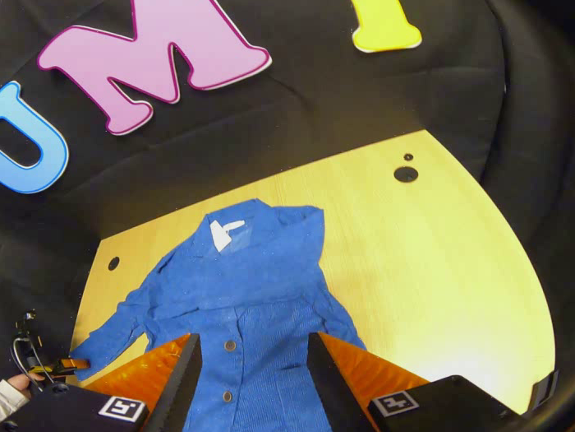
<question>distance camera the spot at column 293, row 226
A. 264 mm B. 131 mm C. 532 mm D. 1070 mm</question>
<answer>C.</answer>
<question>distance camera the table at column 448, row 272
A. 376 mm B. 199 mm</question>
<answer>A.</answer>
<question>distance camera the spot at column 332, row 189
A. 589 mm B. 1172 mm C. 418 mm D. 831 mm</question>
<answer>A.</answer>
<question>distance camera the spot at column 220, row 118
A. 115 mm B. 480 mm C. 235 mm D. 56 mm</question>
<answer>B.</answer>
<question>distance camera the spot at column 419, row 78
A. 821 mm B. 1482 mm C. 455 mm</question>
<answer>C.</answer>
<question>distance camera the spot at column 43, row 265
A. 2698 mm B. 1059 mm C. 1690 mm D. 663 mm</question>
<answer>D.</answer>
